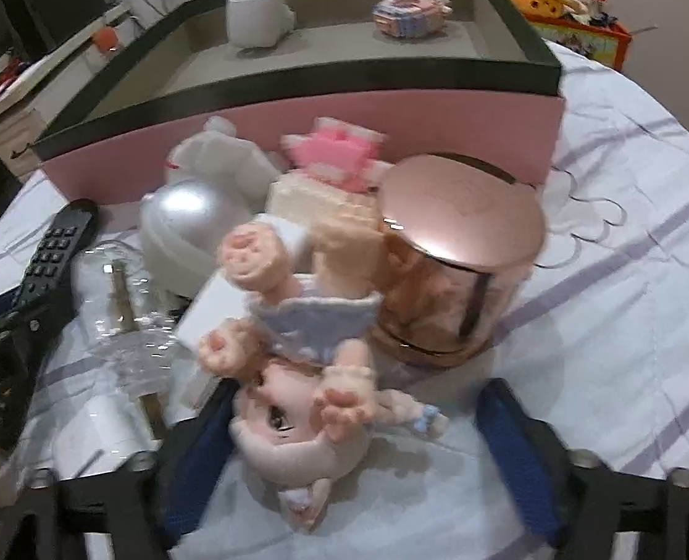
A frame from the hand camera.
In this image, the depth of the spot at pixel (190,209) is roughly 11.7 centimetres.
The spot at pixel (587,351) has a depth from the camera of 11.0 centimetres.
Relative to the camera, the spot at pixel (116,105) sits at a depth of 23.0 centimetres.
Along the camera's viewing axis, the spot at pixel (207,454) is 8.3 centimetres out.
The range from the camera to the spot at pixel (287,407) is 8.6 centimetres.
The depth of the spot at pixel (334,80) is 12.8 centimetres.
